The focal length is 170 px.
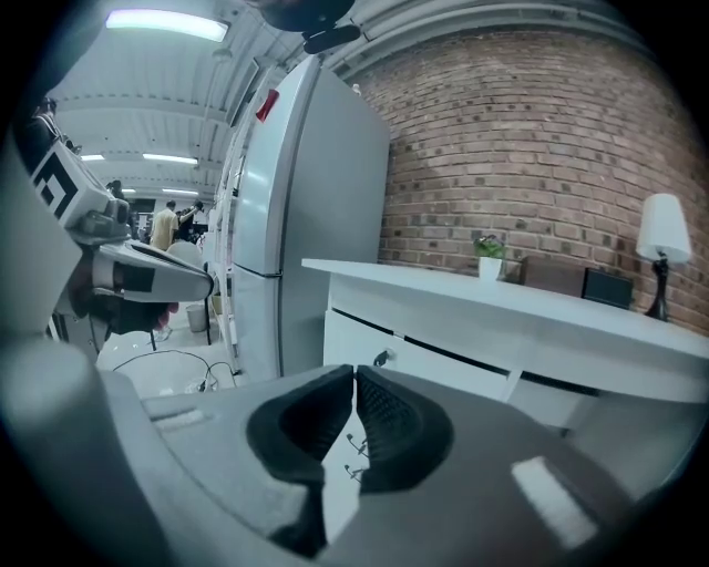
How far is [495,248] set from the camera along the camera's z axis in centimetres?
42.5

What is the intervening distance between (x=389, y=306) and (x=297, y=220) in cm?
37.9

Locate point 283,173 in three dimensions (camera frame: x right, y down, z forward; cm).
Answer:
(-19.5, -30.0, 38.9)

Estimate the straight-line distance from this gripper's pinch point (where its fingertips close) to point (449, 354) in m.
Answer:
0.155

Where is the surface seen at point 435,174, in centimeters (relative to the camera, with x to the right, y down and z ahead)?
(38.3, -51.2, 66.0)

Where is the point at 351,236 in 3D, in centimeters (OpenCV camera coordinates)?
(-1.1, -18.9, 66.2)

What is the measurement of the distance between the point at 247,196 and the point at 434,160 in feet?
2.770

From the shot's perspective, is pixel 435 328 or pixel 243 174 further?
pixel 243 174

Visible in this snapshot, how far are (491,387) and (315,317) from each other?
54.1 centimetres

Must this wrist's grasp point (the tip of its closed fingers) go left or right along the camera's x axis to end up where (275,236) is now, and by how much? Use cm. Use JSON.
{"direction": "left", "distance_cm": 20.6}

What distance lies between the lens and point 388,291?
242mm

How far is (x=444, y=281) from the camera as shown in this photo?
13.8 centimetres

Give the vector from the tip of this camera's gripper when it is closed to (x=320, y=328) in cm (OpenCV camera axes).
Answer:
(-12.3, 12.2, 51.8)

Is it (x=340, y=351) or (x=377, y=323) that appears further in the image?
(x=340, y=351)

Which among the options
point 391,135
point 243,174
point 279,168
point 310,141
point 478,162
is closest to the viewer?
point 279,168

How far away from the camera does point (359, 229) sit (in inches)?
27.19

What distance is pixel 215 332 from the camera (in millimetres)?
1223

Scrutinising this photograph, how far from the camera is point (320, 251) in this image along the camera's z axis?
1.823 ft

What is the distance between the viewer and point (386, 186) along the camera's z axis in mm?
841

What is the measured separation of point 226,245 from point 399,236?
894mm

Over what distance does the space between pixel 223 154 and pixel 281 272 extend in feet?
15.507

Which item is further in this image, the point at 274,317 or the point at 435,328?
the point at 274,317

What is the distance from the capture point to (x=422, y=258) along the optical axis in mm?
741

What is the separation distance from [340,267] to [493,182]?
2.494 feet

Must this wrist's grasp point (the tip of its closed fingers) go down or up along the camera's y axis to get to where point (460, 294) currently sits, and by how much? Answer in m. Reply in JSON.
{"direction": "up", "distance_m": 0.044}

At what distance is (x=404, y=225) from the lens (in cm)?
78.9

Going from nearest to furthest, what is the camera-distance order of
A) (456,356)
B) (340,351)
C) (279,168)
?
(456,356) < (340,351) < (279,168)
